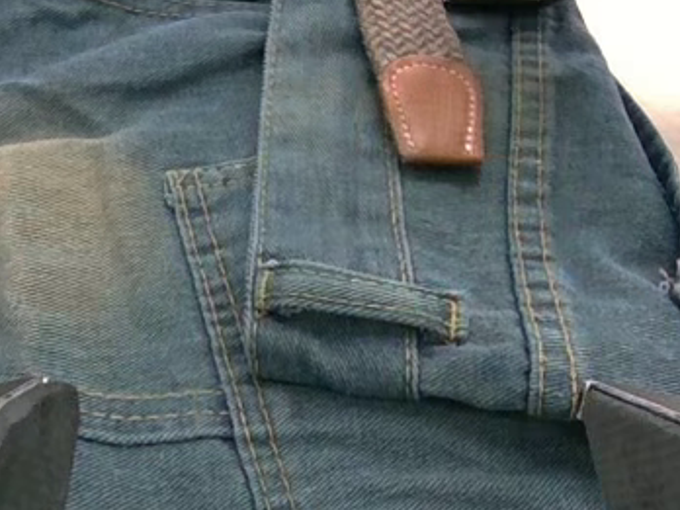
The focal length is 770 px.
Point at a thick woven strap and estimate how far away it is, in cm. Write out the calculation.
Pixel: (430, 88)
Opposite edges: (365, 46), (448, 21)
Apparent size = sqrt((448 - 365)^2 + (46 - 21)^2) = 87 px
Actual size ≈ 2.9 cm
Depth = focal length * actual size / apparent size = 770 * 2.9 / 87 = 25.7 cm
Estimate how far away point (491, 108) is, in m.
0.257
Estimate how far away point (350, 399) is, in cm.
21.8
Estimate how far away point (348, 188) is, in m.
0.238
